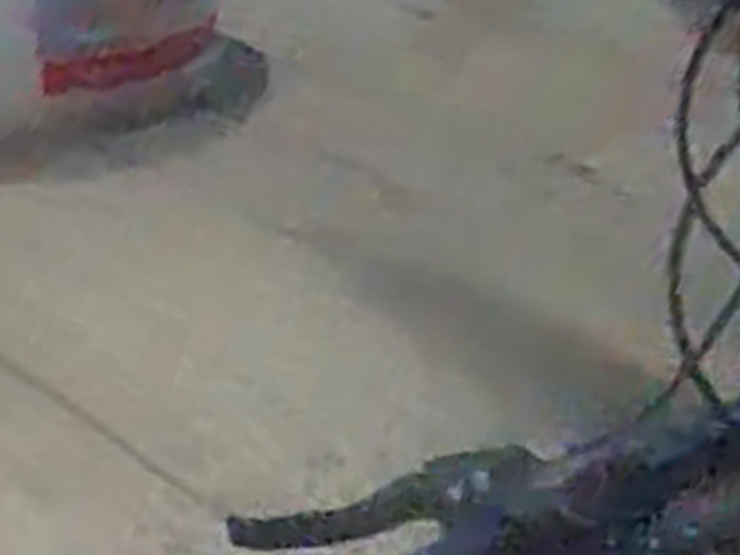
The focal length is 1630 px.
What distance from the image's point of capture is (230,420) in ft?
2.582

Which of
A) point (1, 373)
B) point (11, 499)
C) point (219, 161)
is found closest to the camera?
point (11, 499)

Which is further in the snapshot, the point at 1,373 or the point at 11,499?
the point at 1,373

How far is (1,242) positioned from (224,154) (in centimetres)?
20.2

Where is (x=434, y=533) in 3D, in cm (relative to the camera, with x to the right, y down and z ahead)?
(2.5, 9.9, 63.3)

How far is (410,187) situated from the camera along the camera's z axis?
1.070 metres

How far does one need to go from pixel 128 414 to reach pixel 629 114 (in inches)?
16.72

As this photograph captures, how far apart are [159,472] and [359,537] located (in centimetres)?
13.5

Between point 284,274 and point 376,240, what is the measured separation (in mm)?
80

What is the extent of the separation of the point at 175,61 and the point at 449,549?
60.7 centimetres

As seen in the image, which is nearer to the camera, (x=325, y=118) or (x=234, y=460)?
(x=234, y=460)

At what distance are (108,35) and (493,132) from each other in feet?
0.889

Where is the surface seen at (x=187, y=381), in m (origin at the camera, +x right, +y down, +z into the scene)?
(-0.092, 0.053, 0.819)

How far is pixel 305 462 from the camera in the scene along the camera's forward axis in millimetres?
758

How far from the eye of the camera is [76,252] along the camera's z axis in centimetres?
94.2

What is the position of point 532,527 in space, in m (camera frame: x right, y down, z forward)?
(0.062, 0.097, 0.638)

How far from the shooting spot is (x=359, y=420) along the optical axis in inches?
31.10

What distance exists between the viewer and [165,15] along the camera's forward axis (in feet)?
3.688

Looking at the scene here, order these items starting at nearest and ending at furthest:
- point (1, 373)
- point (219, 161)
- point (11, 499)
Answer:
point (11, 499), point (1, 373), point (219, 161)

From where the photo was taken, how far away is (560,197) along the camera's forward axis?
40.64 inches

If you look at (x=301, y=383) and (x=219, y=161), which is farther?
(x=219, y=161)

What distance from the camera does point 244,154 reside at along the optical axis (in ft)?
3.660

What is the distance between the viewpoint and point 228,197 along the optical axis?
107.3 cm
